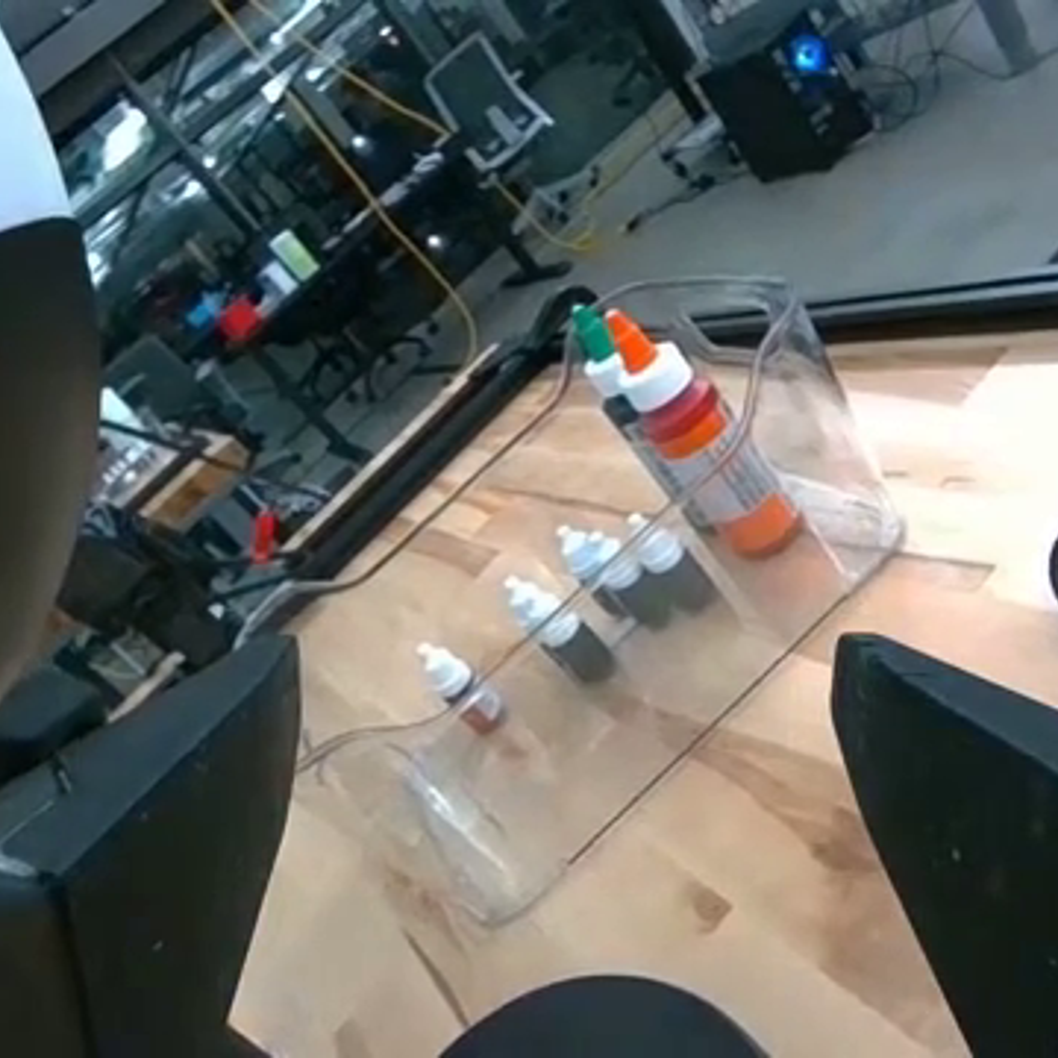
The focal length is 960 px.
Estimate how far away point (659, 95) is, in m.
5.096
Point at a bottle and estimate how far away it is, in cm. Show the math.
Location: (689, 424)
Edge pixels: (612, 313), (778, 549)
Size in the image = sqrt((778 - 612)^2 + (549 - 313)^2) = 289 px
Actual size ≈ 11.4 cm
Depth = focal length * actual size / size in the image = 960 * 11.4 / 289 = 37.9 cm
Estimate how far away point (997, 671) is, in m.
0.291
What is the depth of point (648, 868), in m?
0.323
